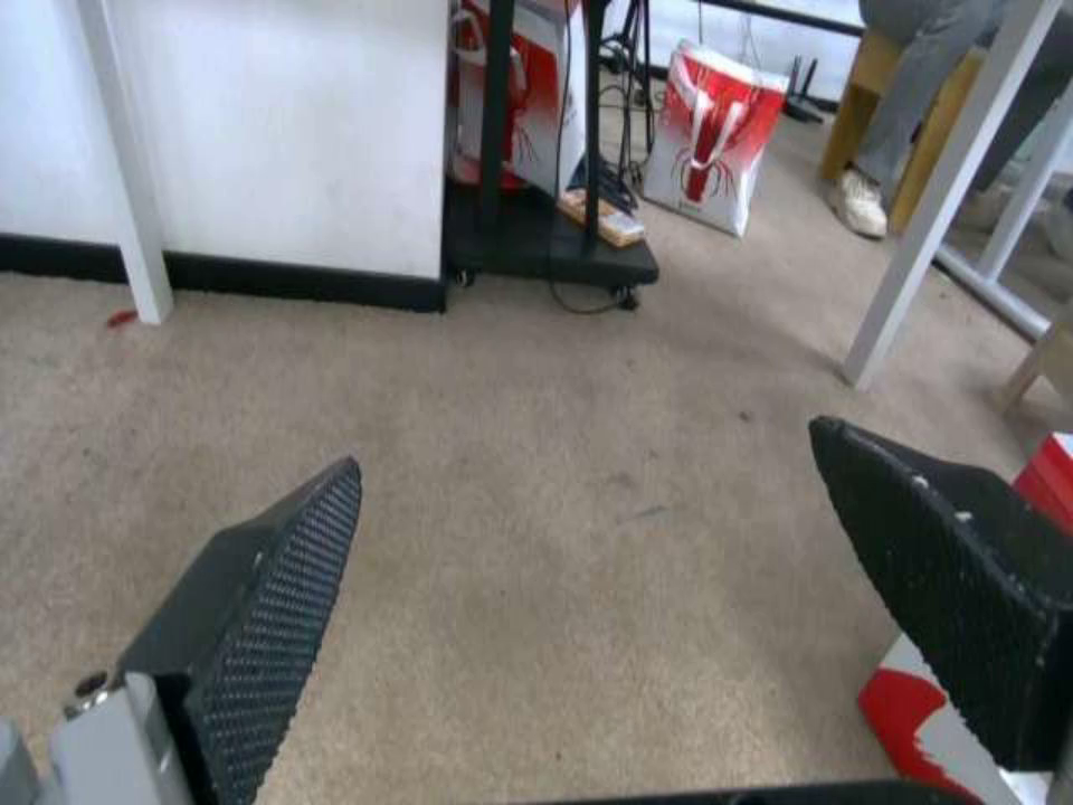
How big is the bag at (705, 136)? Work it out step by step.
Real size ~ 26.4 cm
Opposite edges: (659, 122), (761, 153)
Size in pixels = sqrt((761 - 659)**2 + (153 - 122)**2) = 107 px
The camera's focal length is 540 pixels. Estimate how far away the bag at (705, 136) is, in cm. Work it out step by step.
Distance from the camera = focal length * real size / size in pixels = 540 * 26.4 / 107 = 133.2 cm
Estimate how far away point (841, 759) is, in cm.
53.3
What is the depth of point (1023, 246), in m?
1.857
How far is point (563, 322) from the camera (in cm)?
100.9
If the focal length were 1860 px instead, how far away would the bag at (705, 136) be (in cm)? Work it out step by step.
Distance from the camera = focal length * real size / size in pixels = 1860 * 26.4 / 107 = 458.9 cm
